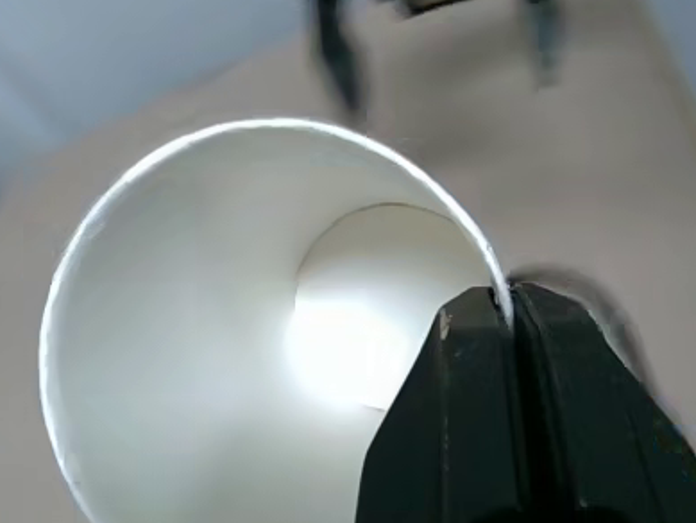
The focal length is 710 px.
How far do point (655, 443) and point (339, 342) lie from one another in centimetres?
10.2

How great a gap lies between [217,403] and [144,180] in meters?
0.056

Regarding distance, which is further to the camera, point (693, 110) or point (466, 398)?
point (693, 110)

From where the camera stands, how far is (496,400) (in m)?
0.067

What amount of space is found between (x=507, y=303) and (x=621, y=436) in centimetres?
2.5

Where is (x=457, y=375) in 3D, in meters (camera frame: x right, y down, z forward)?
(0.011, 0.011, 0.070)

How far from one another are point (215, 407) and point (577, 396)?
9.0cm

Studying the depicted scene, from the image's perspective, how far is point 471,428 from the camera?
64 millimetres

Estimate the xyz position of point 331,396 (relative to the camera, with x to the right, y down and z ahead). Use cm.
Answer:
(-0.3, 3.0, 15.7)

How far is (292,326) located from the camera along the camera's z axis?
0.161 metres

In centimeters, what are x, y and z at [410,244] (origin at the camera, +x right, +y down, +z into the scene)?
(1.3, -0.4, 14.8)

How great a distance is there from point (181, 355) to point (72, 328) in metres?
0.033

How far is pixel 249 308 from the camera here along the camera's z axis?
0.154m

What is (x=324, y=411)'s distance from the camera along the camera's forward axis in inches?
6.12

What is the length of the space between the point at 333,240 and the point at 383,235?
1.2 cm

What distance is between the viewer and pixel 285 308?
161 millimetres

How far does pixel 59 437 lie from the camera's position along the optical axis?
10.1cm

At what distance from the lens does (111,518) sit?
0.101m

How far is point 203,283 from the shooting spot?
0.140m
